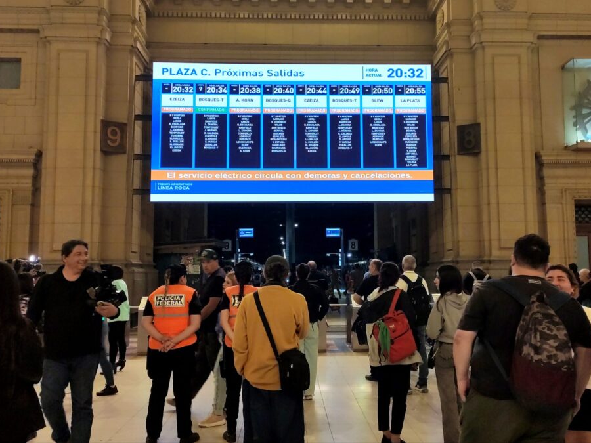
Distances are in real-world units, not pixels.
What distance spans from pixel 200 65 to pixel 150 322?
8440mm

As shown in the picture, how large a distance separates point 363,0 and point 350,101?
10.4ft

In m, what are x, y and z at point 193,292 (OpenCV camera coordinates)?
(-0.94, 0.65, 4.46)

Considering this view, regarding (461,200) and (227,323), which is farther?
(461,200)

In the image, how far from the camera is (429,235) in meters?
13.4

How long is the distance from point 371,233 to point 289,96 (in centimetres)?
1684

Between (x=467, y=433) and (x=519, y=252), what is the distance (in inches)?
35.8

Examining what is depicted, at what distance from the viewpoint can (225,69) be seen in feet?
37.4

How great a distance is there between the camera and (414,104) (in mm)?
11588

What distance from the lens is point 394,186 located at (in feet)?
37.1

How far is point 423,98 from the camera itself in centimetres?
1162

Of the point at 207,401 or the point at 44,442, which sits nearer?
the point at 44,442

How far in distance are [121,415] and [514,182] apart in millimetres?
9566

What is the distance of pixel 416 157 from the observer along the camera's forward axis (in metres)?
11.4

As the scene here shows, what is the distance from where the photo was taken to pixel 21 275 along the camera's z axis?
14.7ft

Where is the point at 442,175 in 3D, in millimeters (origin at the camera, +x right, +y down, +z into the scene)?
(3724, -1163, 12316)

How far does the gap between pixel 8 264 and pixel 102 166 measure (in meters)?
9.30

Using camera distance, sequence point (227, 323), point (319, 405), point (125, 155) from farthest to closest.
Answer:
1. point (125, 155)
2. point (319, 405)
3. point (227, 323)

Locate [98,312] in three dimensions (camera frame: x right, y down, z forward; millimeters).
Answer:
(-1484, 683, 3624)

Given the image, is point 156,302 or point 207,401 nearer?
point 156,302

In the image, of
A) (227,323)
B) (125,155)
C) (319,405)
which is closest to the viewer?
(227,323)

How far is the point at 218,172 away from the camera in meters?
11.1

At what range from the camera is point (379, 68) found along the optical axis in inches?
458
